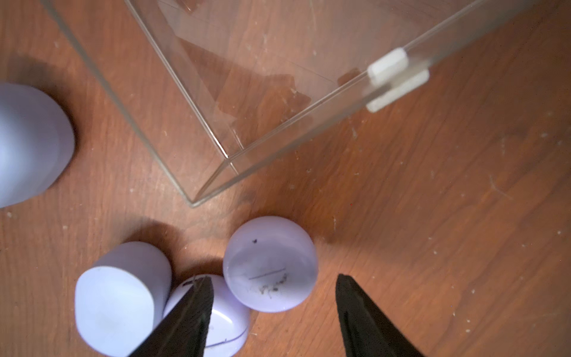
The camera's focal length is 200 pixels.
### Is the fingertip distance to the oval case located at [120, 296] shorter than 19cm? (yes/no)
yes

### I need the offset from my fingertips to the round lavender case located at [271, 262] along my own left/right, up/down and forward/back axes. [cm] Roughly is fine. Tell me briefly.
Go 0cm left, 1cm up and 0cm forward.

